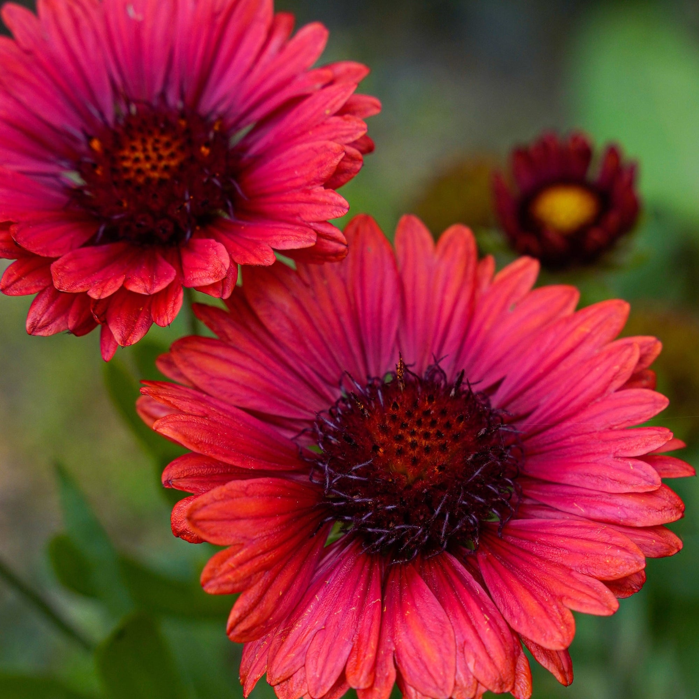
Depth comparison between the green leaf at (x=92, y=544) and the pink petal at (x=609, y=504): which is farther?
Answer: green leaf
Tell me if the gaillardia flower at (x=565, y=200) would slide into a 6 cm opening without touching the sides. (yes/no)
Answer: Yes.
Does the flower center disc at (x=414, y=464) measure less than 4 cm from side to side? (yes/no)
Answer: Yes.
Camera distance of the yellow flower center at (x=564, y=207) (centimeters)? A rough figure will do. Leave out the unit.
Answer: 22
